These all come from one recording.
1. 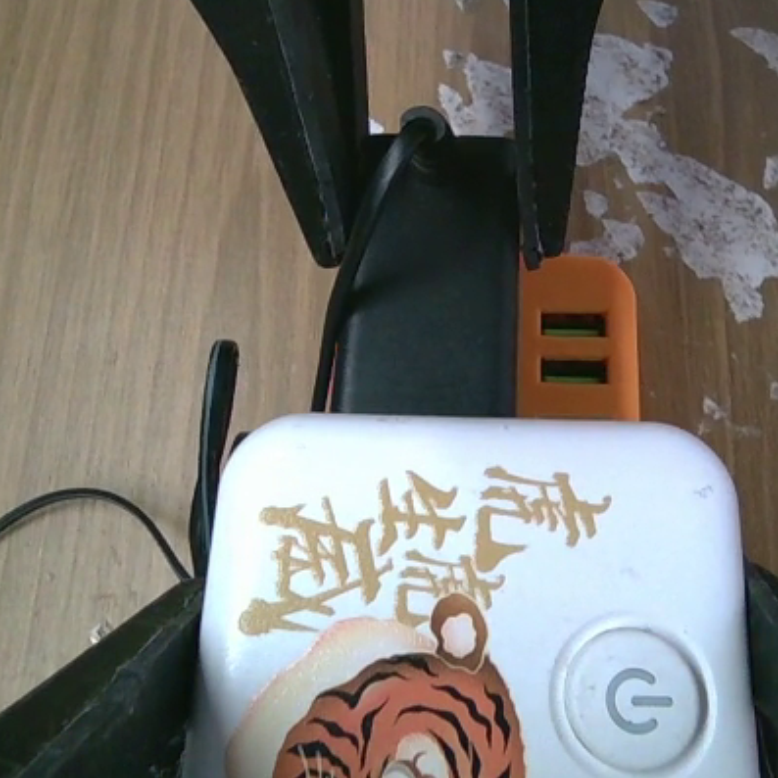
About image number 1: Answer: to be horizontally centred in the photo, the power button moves left.
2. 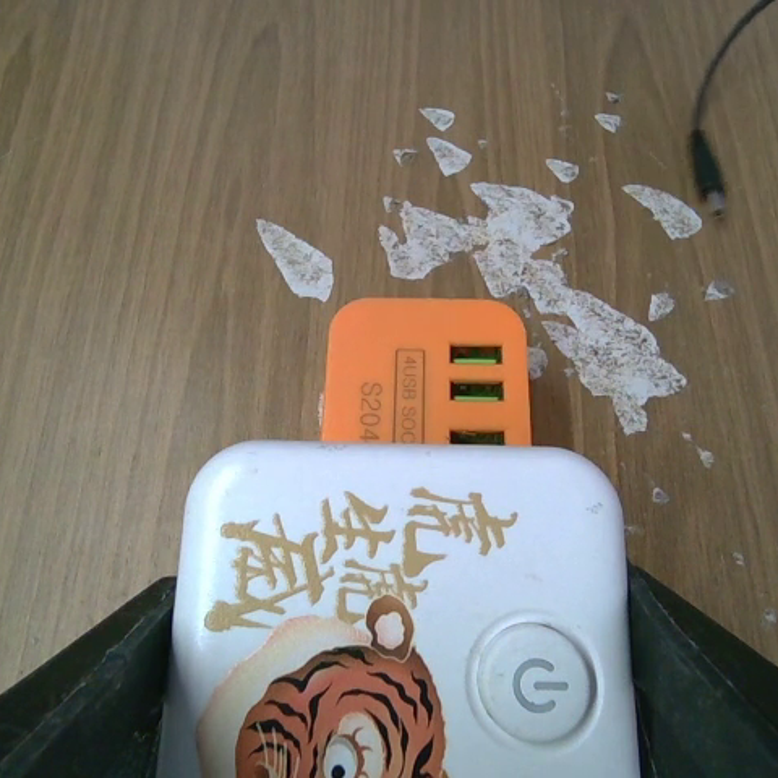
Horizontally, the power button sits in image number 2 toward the right.
